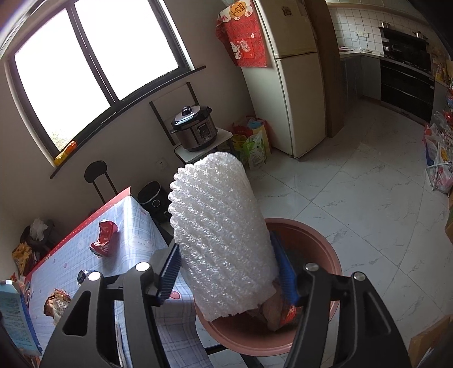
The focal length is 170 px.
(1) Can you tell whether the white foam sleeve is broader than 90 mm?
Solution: nope
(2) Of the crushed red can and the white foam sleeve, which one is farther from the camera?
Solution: the crushed red can
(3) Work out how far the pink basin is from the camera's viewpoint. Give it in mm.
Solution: 266 mm
